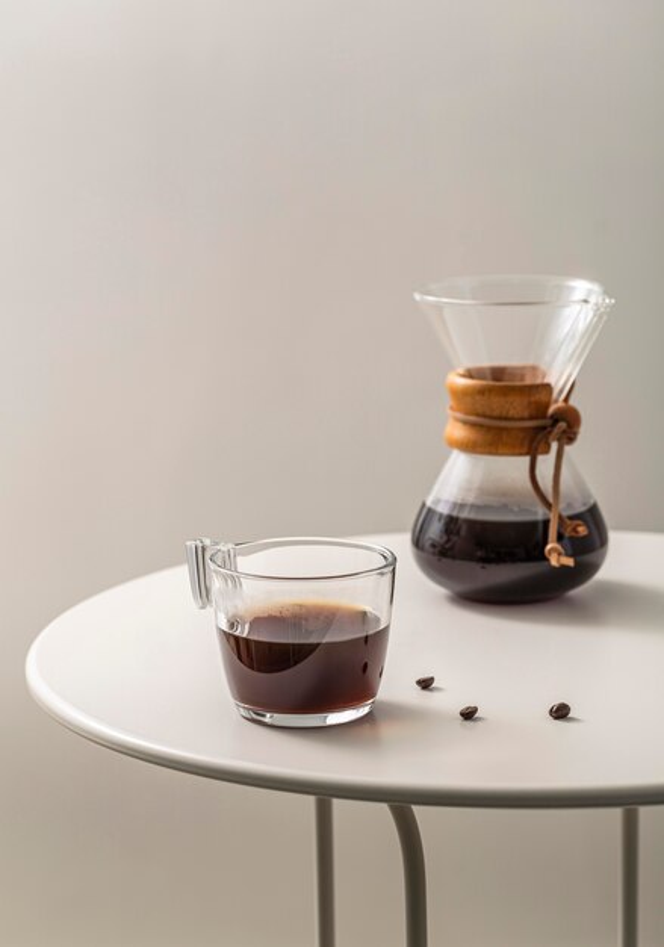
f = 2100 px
Which of the glass coffee cup and the surface at (492, 477) is at the greater distance from the camera? Answer in a sentence.

As for the glass coffee cup and the surface at (492, 477), the farther away is the surface at (492, 477).

Which of the surface at (342, 672) and the glass carafe is at the greater distance from the camera? Answer in a sentence.

As for the surface at (342, 672) and the glass carafe, the farther away is the glass carafe.

Tell me the distance from the viewpoint to the surface at (260, 645). Answer in a sentence.

Looking through the camera, the surface at (260, 645) is about 1.122 m away.

What is the depth value of the coffee cup handle? Answer in a sentence.

Seen from the camera, the coffee cup handle lies at a depth of 1.181 m.

Taking 0.7 m as the threshold, is the leather cord tie at (542, 442) beyond it from the camera?

Yep

please estimate depth for the surface at (106, 683)
Answer in a sentence.

From the viewpoint of this photo, the surface at (106, 683) is 1.204 m away.

Q: distance between the glass coffee cup at (298, 624) and the coffee cup handle at (200, 569)? Answer in a sentence.

Measured in 3D, the distance from the glass coffee cup at (298, 624) to the coffee cup handle at (200, 569) is 0.084 m.

